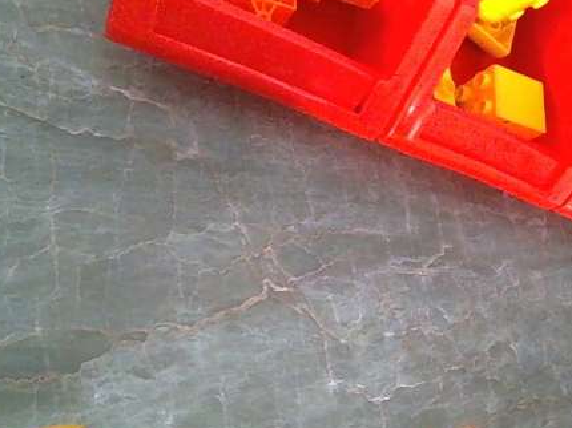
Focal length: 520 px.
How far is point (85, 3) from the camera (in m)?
0.214
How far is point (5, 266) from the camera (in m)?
0.183
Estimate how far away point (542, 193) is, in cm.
28.3
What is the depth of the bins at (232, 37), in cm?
20.4
